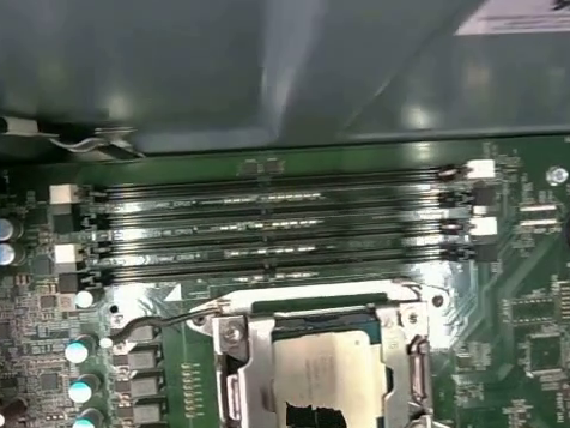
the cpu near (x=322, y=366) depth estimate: 18 centimetres
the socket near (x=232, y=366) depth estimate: 18 centimetres
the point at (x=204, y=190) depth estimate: 18 centimetres
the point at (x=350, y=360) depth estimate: 18 centimetres
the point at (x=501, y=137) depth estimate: 19 centimetres
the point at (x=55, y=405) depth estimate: 18 centimetres
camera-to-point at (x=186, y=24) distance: 8 centimetres
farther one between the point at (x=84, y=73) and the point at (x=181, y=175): the point at (x=181, y=175)
